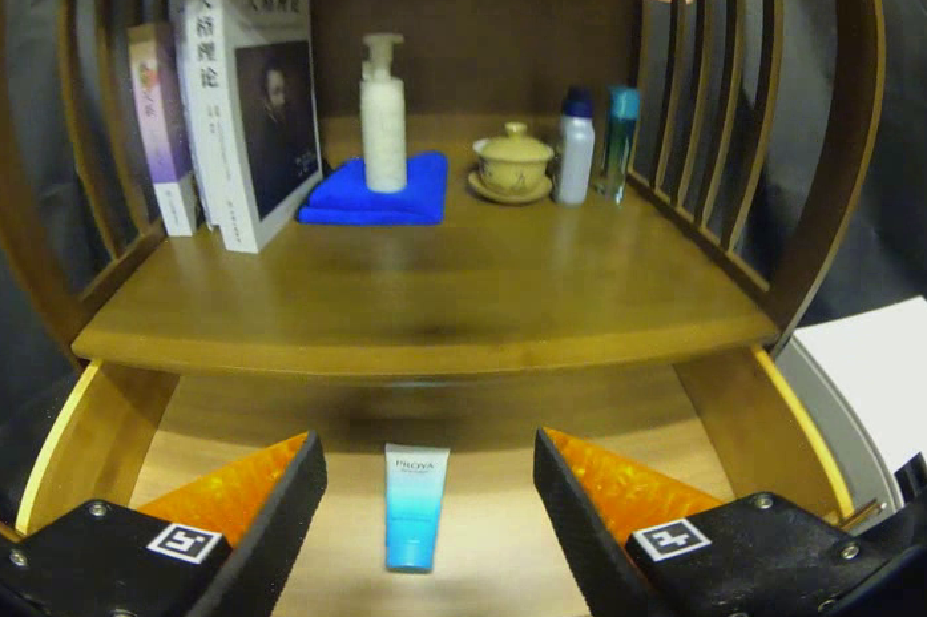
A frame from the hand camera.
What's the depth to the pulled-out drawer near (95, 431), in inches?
roughly 8.8 in
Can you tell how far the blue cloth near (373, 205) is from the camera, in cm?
roughly 40.2 cm
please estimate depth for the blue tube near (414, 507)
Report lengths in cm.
roughly 25.6 cm
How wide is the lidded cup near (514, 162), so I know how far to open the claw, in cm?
roughly 7.1 cm
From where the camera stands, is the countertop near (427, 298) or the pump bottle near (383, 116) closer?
the countertop
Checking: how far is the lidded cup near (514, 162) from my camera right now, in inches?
roughly 15.8 in
